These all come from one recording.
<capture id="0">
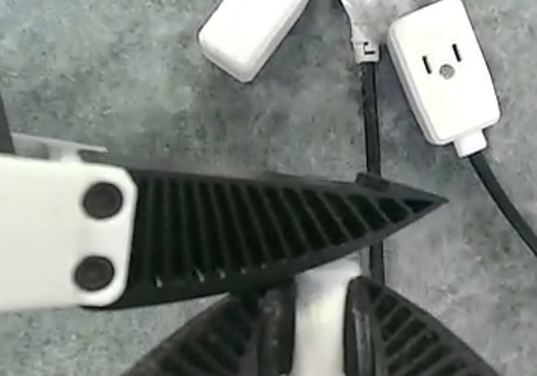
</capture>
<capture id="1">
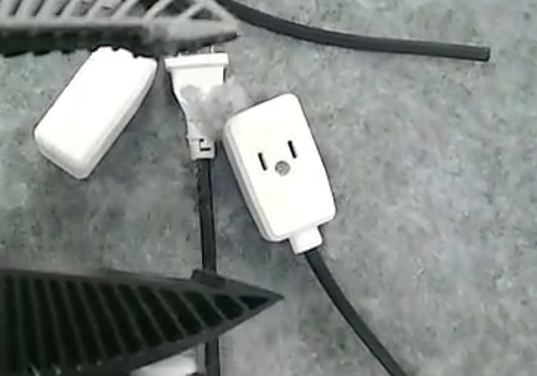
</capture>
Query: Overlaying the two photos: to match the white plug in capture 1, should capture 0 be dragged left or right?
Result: Left.
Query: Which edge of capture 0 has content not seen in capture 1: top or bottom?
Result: Bottom.
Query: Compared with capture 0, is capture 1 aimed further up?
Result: Yes.
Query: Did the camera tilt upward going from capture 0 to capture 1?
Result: Yes.
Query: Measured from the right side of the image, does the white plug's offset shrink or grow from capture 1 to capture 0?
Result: Shrink.
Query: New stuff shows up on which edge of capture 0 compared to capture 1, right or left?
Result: Left.
